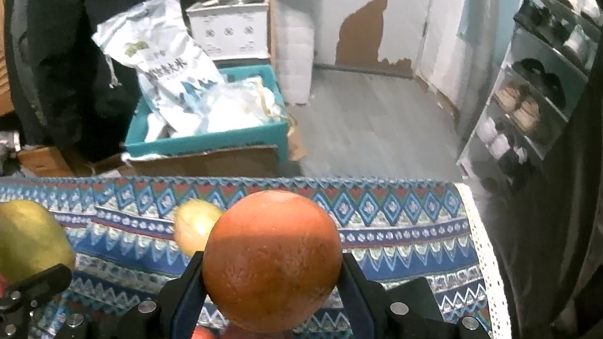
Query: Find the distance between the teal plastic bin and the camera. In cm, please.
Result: About 51.4 cm
